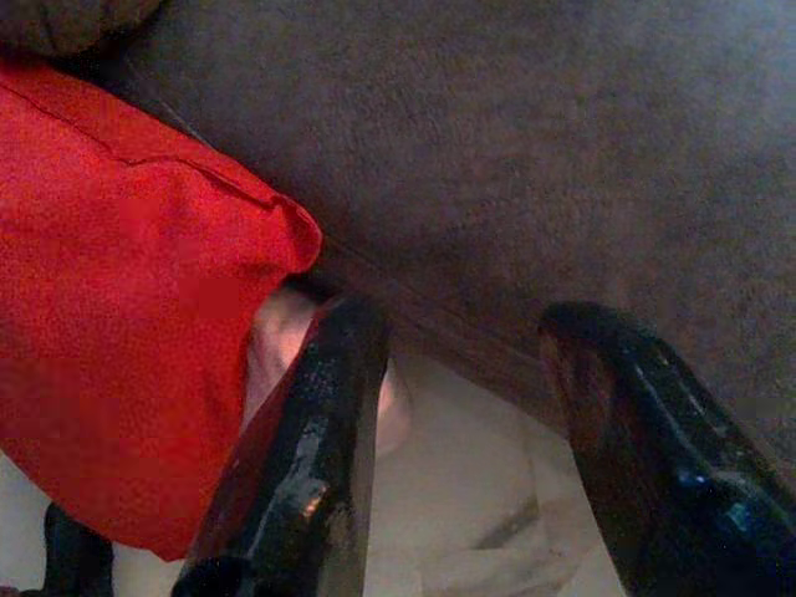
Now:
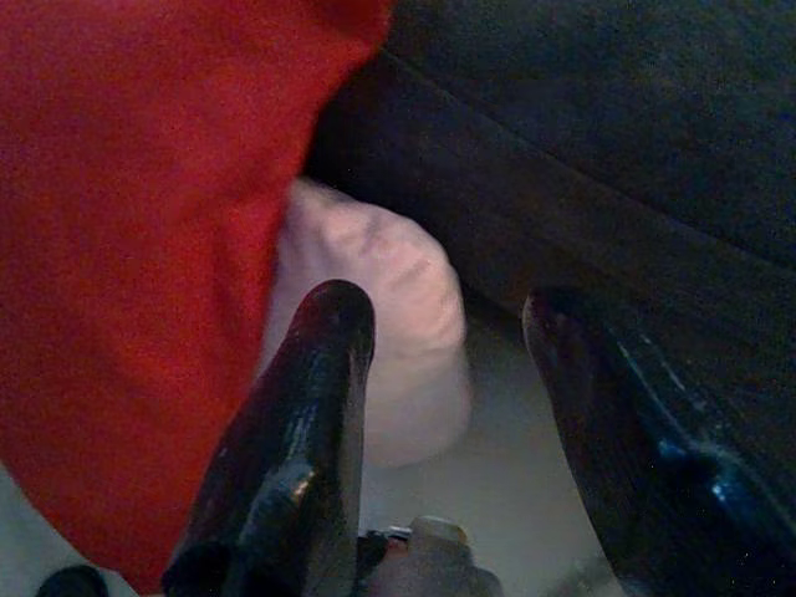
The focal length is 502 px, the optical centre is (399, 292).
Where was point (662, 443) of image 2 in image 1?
on the gripper
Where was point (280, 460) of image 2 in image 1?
on the gripper
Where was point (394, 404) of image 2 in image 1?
hidden
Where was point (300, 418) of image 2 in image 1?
on the gripper
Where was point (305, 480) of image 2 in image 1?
on the gripper
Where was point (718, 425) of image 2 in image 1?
on the gripper
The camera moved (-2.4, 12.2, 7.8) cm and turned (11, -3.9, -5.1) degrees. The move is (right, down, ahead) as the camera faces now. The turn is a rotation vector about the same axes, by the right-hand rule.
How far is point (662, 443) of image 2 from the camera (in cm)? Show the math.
Same point in image 1: it moves with the camera, so can't triangulate
Estimated depth ≈ 5.8 cm
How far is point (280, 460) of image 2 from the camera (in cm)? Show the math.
Same point in image 1: it moves with the camera, so can't triangulate
Estimated depth ≈ 5.6 cm
